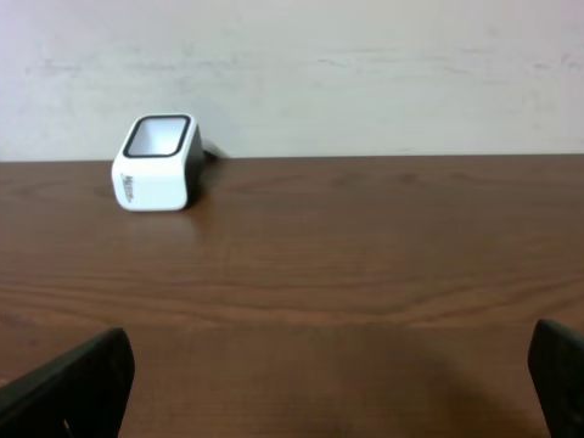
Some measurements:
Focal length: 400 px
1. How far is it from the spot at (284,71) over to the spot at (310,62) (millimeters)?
around 39mm
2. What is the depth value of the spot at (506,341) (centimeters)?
around 28.6cm
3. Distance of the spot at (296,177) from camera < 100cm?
yes
